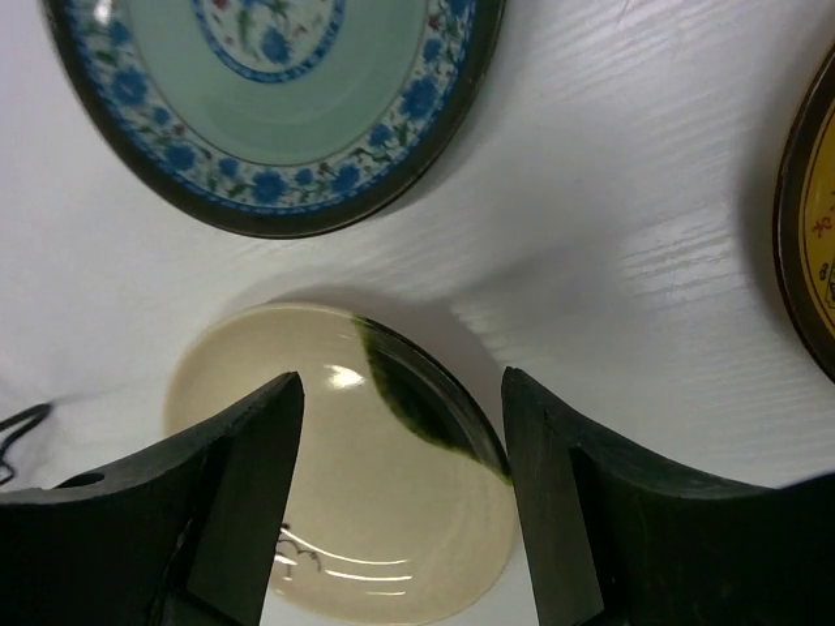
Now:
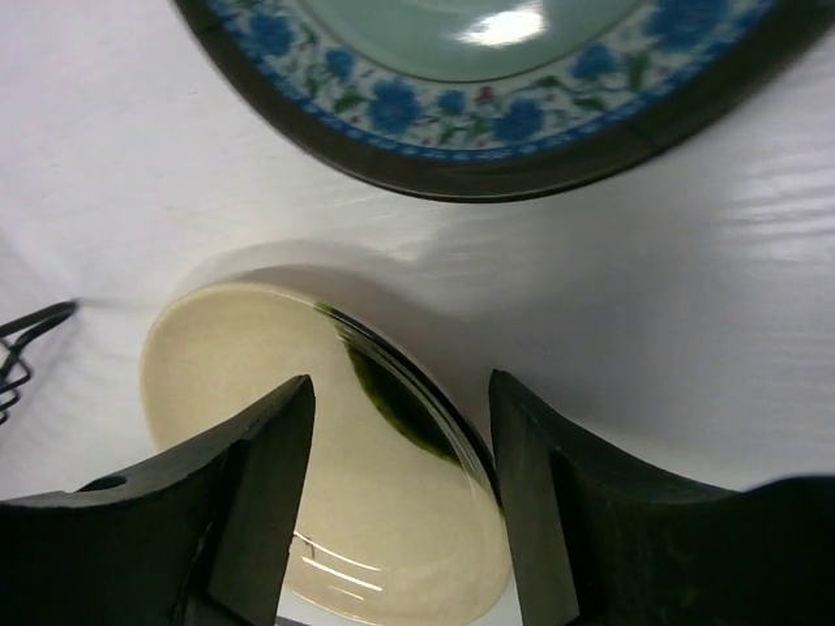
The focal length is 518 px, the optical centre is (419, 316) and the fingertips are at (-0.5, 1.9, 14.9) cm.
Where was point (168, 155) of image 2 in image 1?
[119, 258]
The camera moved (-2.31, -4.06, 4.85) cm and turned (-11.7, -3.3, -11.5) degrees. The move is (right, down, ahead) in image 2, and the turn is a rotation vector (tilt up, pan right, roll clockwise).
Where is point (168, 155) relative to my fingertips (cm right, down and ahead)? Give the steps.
Same point in image 1: (119, 258)
Lens distortion: small
Corrected for the turn = (119, 258) rotated by (11.7, 3.3, 11.5) degrees = (171, 92)
Shift in y = 92 - 155 = -63 px
Pixels from centre = 92 - 316 = -224 px
Depth = (focal length * move down - pixels from centre * move ahead) / shift = (518 * (-4.06) - (-224) * 4.85) / (-63) = (-2103.08 - (-1086.4)) / (-63) = -1016.68 / (-63) = 16.1 cm
Right of the camera: about -7.9 cm
Down from the camera: about -5.0 cm
Offset = (right, down, depth) - fingertips = (-7.9, -5.0, 16.1) - (-0.5, 1.9, 14.9) = (-7.4, -6.9, 1.2) cm
If I closed now, would that point be between the fingertips? no
